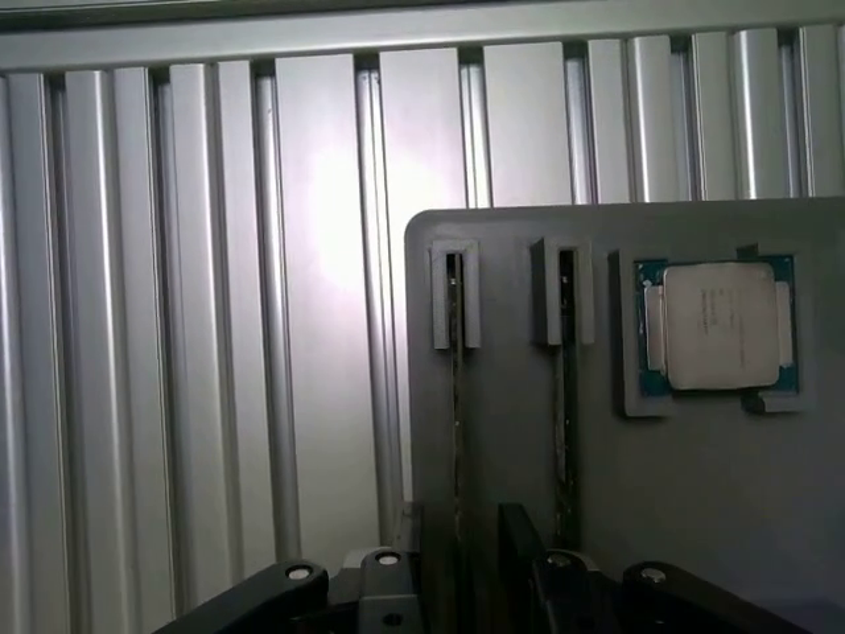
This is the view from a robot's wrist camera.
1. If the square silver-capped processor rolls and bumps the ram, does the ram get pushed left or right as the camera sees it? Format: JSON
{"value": "left"}
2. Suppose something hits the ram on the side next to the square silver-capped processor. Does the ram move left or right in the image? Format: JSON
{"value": "left"}
